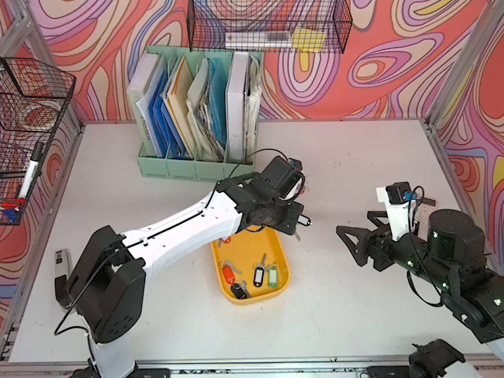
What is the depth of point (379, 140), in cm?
119.0
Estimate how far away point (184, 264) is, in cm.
93.0
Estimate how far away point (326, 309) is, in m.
0.863
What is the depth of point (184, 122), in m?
0.998
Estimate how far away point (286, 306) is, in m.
0.860
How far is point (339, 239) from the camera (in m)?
0.690
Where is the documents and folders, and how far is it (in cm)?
(189, 108), 94.4 cm
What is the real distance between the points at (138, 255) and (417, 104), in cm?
109.4
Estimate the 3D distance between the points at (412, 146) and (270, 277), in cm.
63.4
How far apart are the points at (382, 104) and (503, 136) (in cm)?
37.2
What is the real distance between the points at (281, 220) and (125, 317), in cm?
35.3
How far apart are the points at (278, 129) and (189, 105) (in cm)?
38.6
